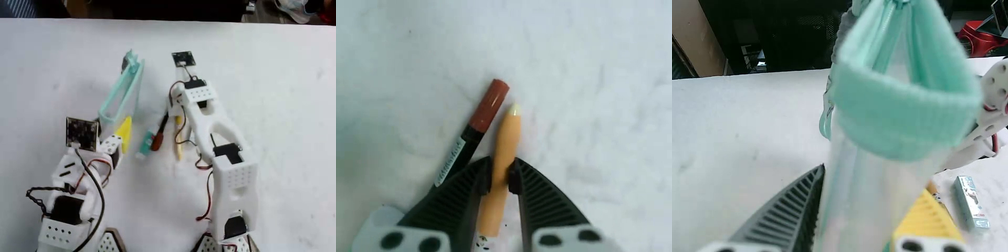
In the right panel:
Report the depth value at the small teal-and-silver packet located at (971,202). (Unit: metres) About 0.243 metres from the camera.
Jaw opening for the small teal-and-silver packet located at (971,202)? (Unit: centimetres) Somewhere near 1.8 centimetres.
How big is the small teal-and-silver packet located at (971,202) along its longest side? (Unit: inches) Around 2.2 inches long.
